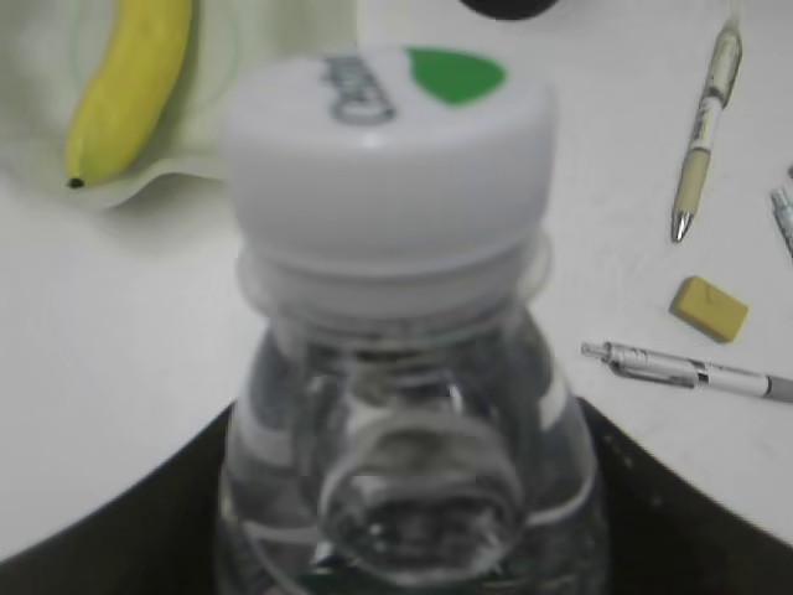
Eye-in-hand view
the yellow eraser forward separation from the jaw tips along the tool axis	19.0 centimetres.
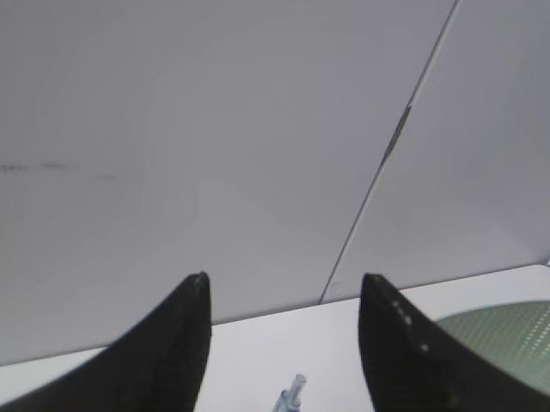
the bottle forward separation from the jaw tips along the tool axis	5.6 centimetres.
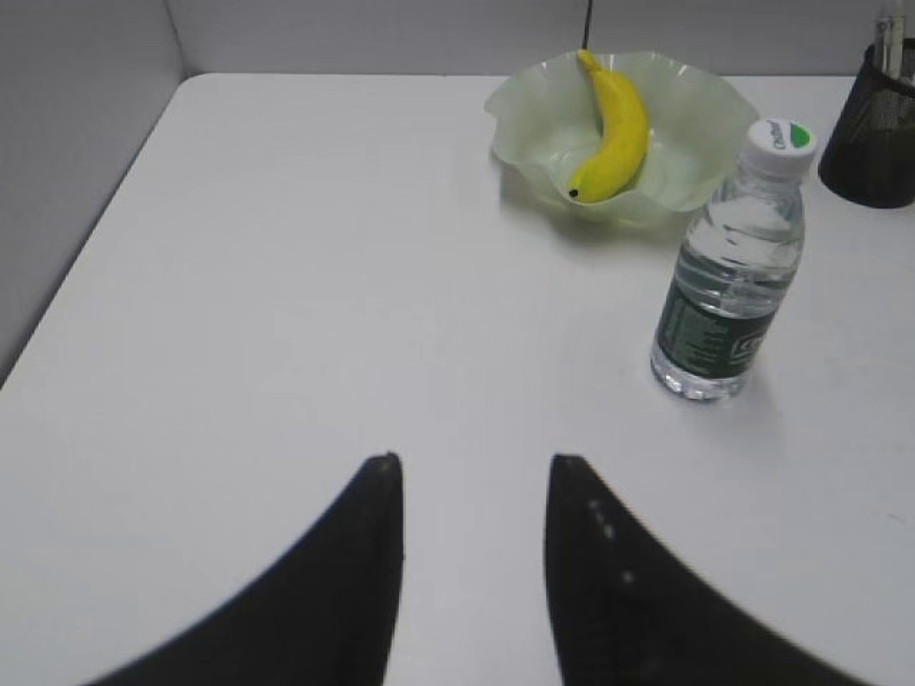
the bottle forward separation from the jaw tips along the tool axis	23.9 centimetres.
